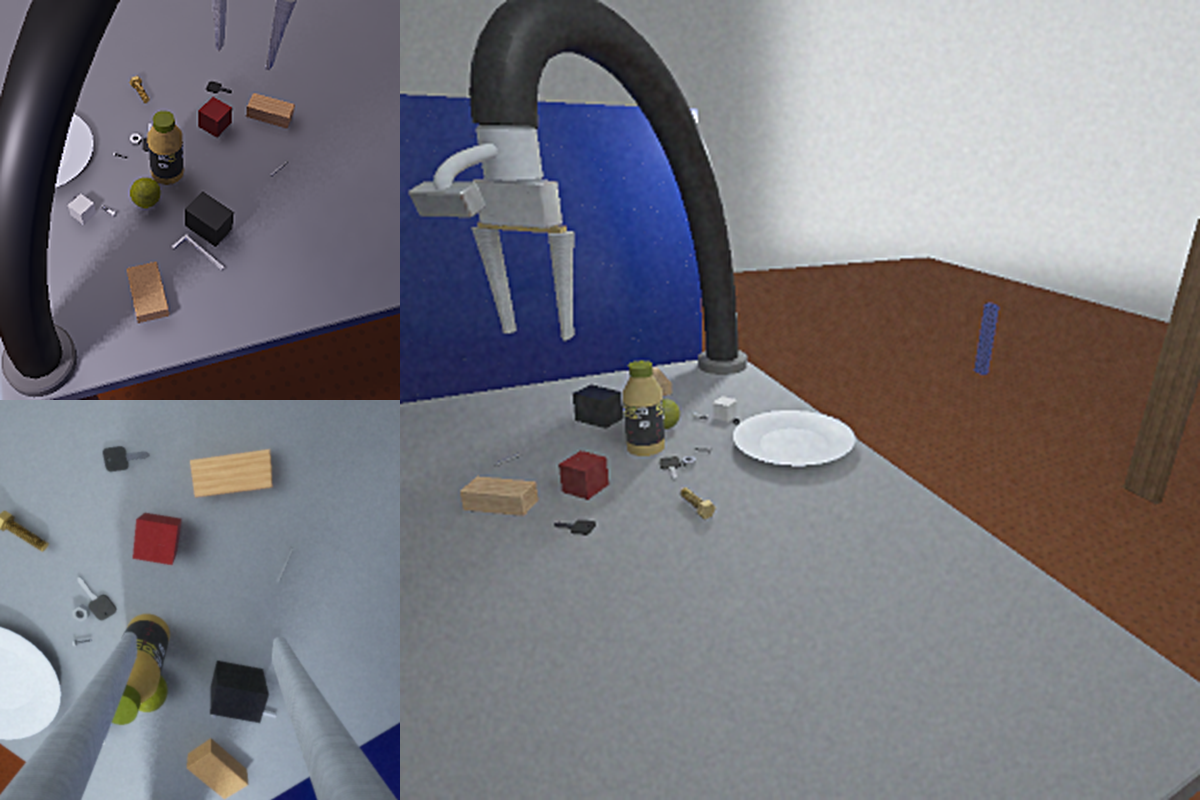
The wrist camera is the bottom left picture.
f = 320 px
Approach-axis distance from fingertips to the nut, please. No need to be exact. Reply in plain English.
It's 180 mm.
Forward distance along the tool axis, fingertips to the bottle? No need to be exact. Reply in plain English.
97 mm forward.
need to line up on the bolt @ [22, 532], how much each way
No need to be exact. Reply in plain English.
Move the gripper 187 mm to the left and 24 mm up.
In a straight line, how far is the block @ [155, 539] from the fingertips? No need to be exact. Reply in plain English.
153 mm away.
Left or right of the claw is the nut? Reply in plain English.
Left!
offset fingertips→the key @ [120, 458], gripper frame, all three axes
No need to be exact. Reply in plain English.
It needs 84 mm to the left, 95 mm up and 178 mm forward.
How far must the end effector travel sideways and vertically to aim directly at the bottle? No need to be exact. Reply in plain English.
The move is 54 mm to the left and 81 mm down.
